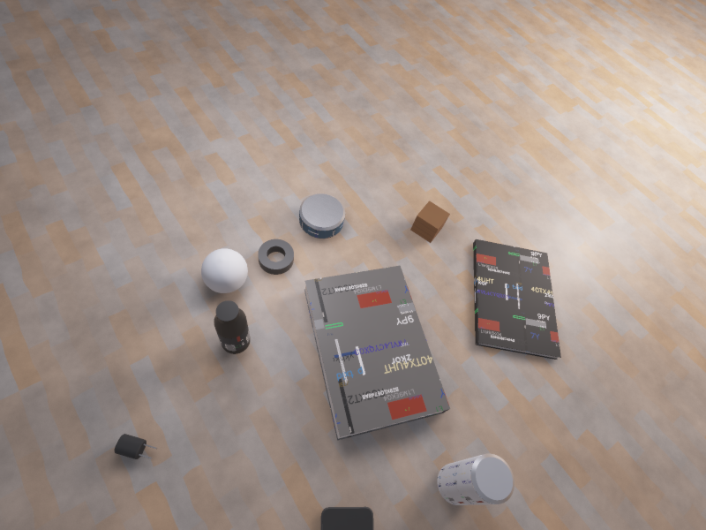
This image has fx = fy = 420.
Next, the distance between the can located at (321, 215) and the ball located at (224, 270).

20.9 cm

Work out whether the book located at (514, 300) or the ball located at (224, 270) is the more distant one.

The book

distance camera the can located at (321, 215)

76.1 cm

Which has the larger depth value, the surface at (414, 356) or the surface at (547, 273)?

The surface at (547, 273)

How far away from the viewer does the surface at (297, 156) sit?

87.2 cm

Which has more distance from the camera: the surface at (139, 450) or the surface at (383, 211)?

The surface at (383, 211)

